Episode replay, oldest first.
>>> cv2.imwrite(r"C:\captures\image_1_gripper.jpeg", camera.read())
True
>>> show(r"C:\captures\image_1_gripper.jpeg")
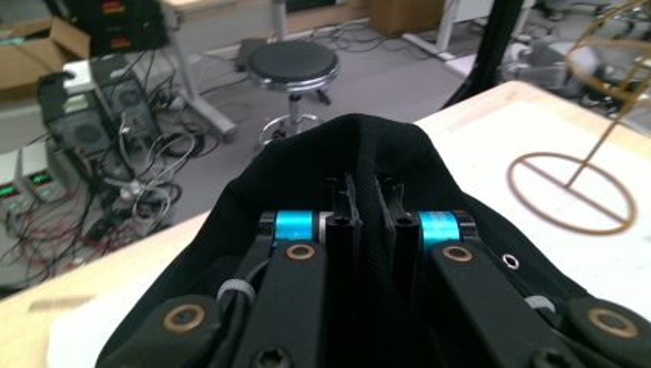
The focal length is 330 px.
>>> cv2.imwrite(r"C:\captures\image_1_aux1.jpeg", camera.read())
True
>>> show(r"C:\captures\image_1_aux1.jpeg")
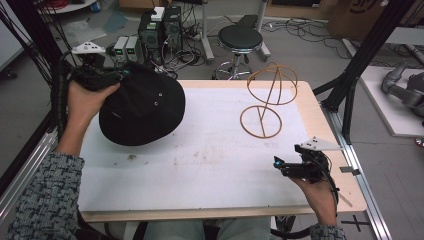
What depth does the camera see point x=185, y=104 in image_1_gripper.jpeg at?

Along the camera's viewing axis, point x=185, y=104 in image_1_gripper.jpeg is 1.7 meters out.

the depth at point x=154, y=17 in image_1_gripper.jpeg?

The estimated depth of point x=154, y=17 in image_1_gripper.jpeg from the camera is 2.2 meters.

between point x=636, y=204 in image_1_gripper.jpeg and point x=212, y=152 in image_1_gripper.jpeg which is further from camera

Depth comparison of point x=636, y=204 in image_1_gripper.jpeg and point x=212, y=152 in image_1_gripper.jpeg: the farther is point x=212, y=152 in image_1_gripper.jpeg.

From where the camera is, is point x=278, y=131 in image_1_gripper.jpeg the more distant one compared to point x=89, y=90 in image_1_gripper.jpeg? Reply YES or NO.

YES

